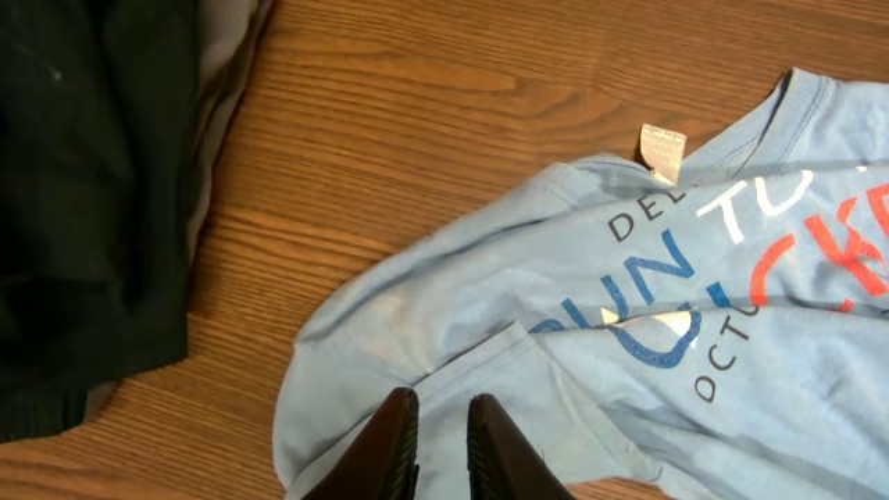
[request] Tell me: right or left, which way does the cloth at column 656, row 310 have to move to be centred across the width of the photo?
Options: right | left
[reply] left
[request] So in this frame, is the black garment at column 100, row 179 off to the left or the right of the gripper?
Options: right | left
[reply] left
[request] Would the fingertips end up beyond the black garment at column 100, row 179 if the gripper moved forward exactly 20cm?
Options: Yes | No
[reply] Yes
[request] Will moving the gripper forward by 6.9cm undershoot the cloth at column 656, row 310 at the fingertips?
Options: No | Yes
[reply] Yes
